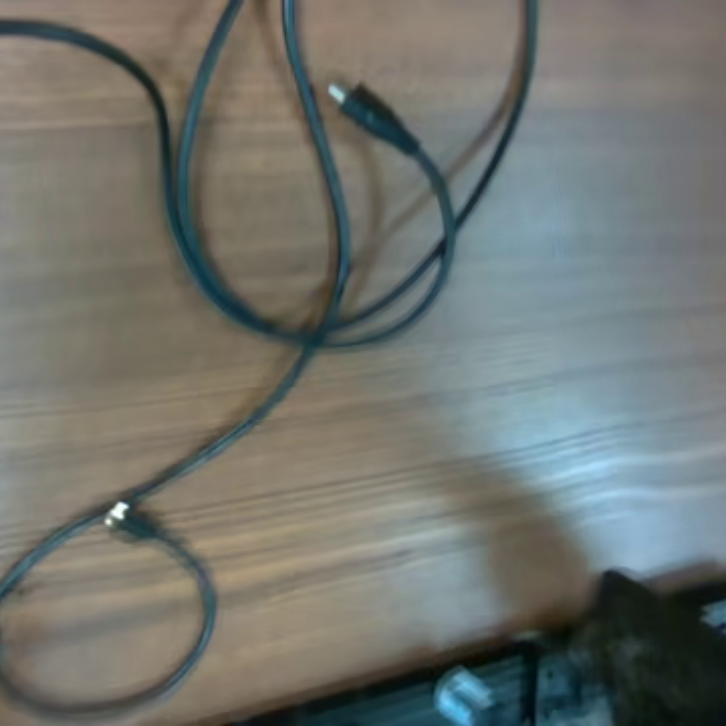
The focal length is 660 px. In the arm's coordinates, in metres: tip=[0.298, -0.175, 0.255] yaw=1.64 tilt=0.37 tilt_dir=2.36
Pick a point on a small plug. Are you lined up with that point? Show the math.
Small plug: pixel (364, 107)
Spot straight below the gripper: (154, 326)
Offset right in the image ≈ 0.103 m
Offset up in the image ≈ 0.109 m
Image right, in the arm's axes = (cos(yaw), sin(yaw)) = (cos(1.64), sin(1.64)) = (-0.069, 0.998)
Image up, in the arm's axes = (-sin(yaw), cos(yaw)) = (-0.998, -0.069)
Move = offset right · image right + offset up · image up = 0.103 · (-0.069, 0.998) + 0.109 · (-0.998, -0.069) = (-0.116, 0.095) m
New position = tip + move = (0.298, -0.175) + (-0.116, 0.095) = (0.182, -0.080) m
Length of the move = √((-0.116)² + 0.095²) = 0.150 m
Lined up (within 0.02 m)? 0.150 ≥ 0.02, so no
